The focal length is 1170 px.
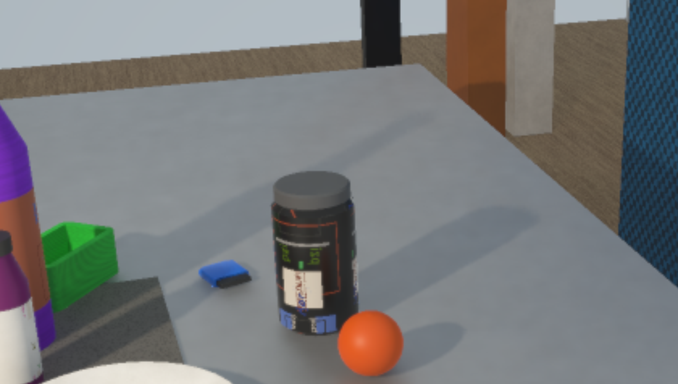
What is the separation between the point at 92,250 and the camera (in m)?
1.197

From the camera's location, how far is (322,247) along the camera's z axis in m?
1.050

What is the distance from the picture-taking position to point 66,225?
124.9 centimetres

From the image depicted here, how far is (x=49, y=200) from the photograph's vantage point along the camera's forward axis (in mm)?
1471

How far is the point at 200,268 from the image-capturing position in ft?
4.014

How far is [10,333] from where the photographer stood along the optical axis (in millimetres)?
972

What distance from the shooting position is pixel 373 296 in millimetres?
1163

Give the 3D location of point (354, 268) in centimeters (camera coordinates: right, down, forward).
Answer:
(1.4, 7.1, 108.3)

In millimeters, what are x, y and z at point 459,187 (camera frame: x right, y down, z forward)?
(150, -5, 1450)

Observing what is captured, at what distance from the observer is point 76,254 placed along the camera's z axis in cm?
117.3

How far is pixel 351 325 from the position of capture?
99.2cm
